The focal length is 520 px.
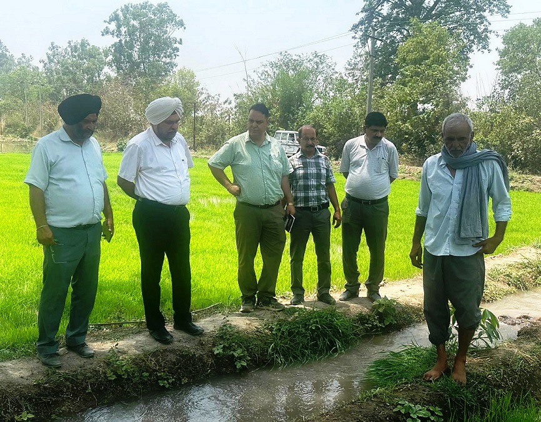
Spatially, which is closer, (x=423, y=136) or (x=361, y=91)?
(x=423, y=136)

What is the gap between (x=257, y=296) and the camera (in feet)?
16.4

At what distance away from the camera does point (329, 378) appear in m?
4.06

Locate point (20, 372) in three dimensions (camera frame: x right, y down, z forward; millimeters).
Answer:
(-1681, 1086, 3479)

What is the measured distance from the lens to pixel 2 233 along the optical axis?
309 inches

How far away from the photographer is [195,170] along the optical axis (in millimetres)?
19938

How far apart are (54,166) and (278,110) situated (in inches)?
1233

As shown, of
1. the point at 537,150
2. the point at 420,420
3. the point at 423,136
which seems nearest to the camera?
the point at 420,420

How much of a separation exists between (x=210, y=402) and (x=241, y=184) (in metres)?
1.90

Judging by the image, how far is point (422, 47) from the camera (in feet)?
78.9

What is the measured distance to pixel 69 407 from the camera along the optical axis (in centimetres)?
344

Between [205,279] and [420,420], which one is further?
[205,279]

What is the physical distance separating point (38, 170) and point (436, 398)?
298cm

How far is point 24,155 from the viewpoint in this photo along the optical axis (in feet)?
81.2

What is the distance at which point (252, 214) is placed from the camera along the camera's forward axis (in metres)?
4.67

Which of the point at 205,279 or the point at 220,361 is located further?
the point at 205,279

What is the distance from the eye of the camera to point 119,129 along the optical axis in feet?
125

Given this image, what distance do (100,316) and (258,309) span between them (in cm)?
144

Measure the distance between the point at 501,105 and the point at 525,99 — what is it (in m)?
0.98

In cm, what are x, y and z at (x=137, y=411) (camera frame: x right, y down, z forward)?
(-89, 135, 348)

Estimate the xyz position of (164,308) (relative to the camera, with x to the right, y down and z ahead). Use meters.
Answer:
(-1.01, 0.93, 4.93)

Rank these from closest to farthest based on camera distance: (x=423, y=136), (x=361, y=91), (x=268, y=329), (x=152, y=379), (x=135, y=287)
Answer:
1. (x=152, y=379)
2. (x=268, y=329)
3. (x=135, y=287)
4. (x=423, y=136)
5. (x=361, y=91)

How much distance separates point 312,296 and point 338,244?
2.90m
